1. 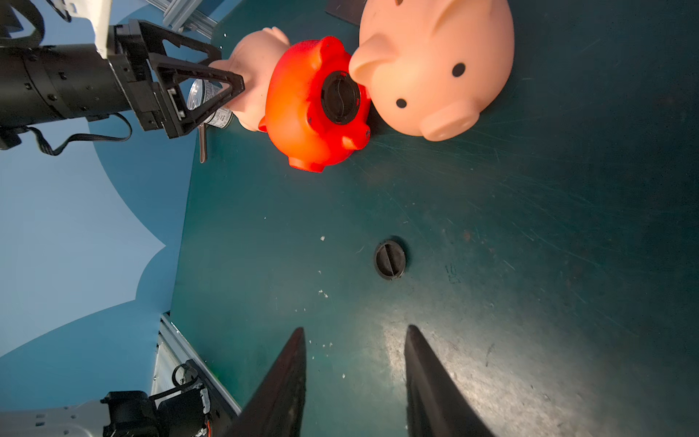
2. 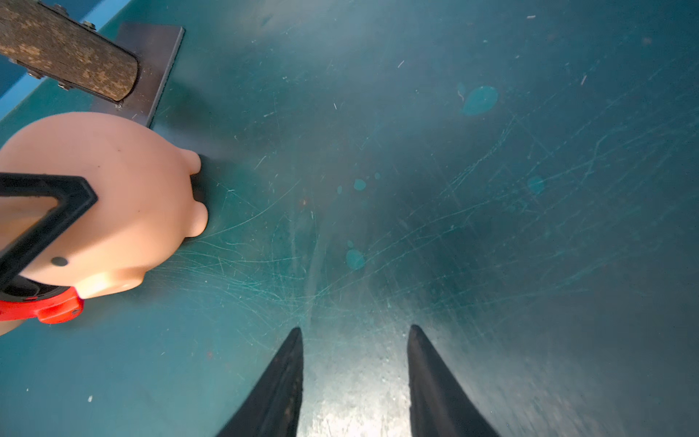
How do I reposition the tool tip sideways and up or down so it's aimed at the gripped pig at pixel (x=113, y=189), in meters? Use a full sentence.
Aiming the tool tip at the gripped pig at pixel (x=113, y=189) without moving forward requires 0.143 metres to the left and 0.031 metres up.

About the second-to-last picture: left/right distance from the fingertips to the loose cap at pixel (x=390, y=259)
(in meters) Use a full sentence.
Measured left/right from the fingertips, the loose cap at pixel (x=390, y=259) sits 0.040 metres to the right.

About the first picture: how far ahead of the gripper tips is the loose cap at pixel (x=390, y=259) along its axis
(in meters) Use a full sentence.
The fingertips would draw even with the loose cap at pixel (x=390, y=259) after a forward move of 0.133 metres.

